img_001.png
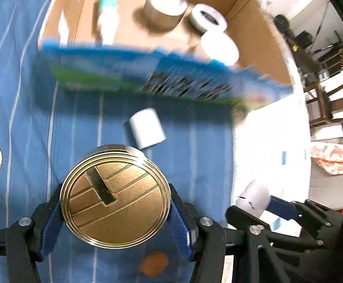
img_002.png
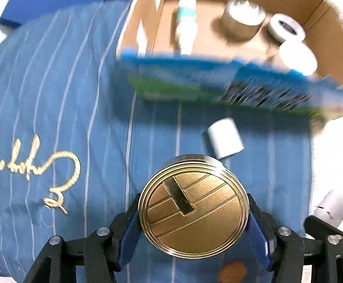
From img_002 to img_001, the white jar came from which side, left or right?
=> right
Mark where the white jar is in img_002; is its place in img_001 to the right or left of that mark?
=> left
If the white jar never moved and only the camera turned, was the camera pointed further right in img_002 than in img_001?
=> no
